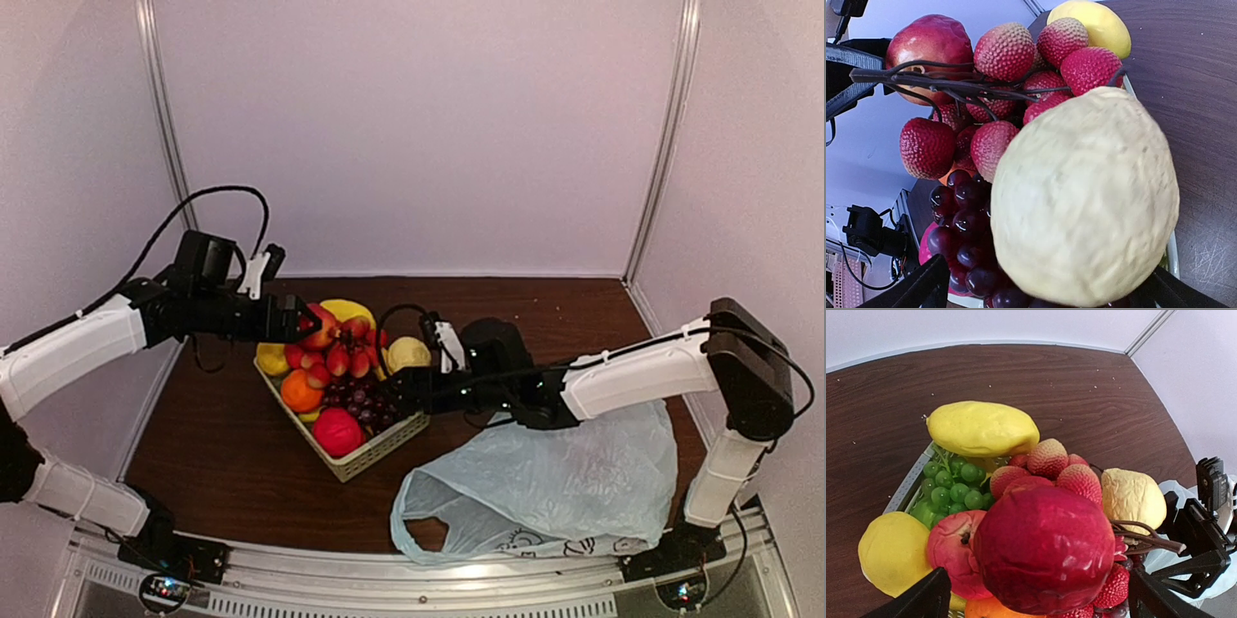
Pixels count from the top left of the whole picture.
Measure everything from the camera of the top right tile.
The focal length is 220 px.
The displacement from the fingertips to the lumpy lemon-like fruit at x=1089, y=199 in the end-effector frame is 1.3 centimeters right, 5.4 centimeters up and 1.7 centimeters back.
